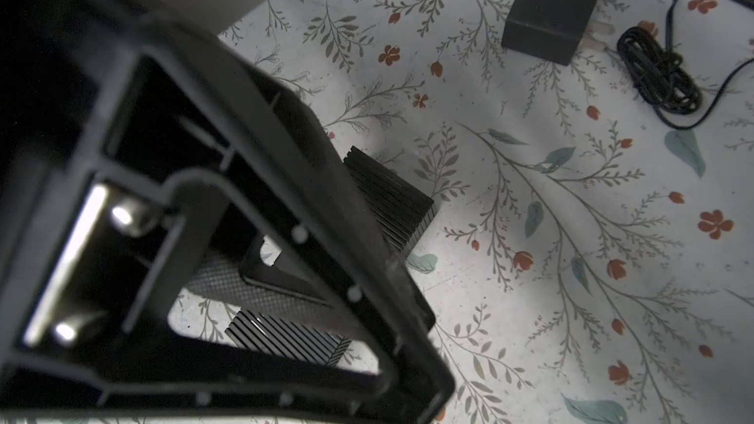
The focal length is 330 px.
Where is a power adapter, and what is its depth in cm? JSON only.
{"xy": [552, 9], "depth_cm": 20.9}
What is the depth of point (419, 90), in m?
0.244
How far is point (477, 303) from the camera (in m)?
0.208
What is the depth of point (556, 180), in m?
0.214
